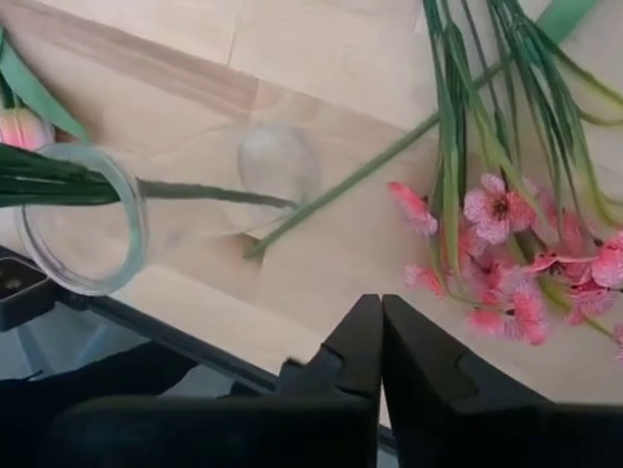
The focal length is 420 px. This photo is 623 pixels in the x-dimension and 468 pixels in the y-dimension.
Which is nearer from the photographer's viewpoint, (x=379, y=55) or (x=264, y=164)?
(x=379, y=55)

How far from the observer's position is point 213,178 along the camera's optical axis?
0.27 meters

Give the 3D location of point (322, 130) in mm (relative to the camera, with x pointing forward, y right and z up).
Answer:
(243, 7, 60)

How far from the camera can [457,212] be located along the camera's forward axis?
8.53 inches

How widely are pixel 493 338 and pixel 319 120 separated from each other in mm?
164

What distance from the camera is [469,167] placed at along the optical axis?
21.7cm

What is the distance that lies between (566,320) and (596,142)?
0.10m

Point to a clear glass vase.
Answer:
[81,217]

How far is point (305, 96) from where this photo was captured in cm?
24.2

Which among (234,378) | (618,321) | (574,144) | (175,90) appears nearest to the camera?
(574,144)

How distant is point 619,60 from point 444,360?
20.3 centimetres

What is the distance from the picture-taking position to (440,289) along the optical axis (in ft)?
0.76

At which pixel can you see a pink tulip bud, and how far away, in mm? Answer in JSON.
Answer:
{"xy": [21, 128], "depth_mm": 277}

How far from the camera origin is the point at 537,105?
19.8 cm

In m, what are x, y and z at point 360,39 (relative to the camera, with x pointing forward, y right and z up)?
(0.224, 0.027, 0.104)

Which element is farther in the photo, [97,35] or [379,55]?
[97,35]

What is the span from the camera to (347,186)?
0.811 ft

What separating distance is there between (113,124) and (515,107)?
0.812ft

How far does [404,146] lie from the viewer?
0.23 metres
